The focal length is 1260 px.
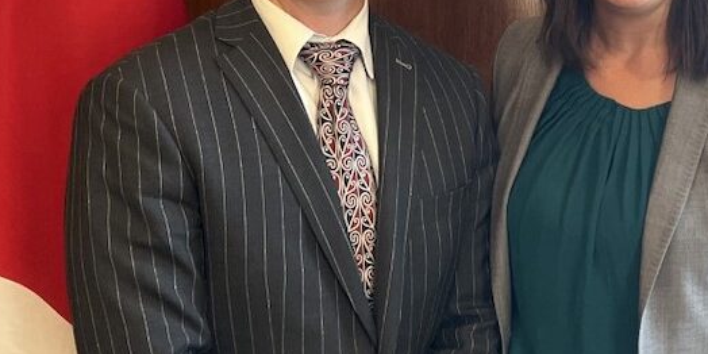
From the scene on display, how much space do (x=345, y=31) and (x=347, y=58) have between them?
0.13ft

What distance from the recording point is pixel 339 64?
1622 millimetres

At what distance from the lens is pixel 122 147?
4.86 ft

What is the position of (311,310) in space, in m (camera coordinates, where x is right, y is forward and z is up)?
(-0.05, 1.52, -0.16)

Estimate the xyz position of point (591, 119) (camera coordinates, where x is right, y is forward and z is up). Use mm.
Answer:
(313, 1639, 76)

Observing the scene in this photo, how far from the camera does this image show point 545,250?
160 centimetres

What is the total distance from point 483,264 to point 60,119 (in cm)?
60

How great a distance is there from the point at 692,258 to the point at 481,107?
1.30 feet

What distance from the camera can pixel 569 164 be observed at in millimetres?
1623

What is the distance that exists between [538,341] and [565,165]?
0.76 ft

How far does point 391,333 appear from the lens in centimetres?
157

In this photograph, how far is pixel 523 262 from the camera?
163 cm

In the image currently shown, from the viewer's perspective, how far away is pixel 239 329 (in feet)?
5.00

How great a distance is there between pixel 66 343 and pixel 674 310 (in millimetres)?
834

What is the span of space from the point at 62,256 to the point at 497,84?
0.65 metres

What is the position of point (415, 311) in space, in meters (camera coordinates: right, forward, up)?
(0.08, 1.61, -0.17)

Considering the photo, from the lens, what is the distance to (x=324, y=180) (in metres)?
1.53

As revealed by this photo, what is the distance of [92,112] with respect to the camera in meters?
1.52
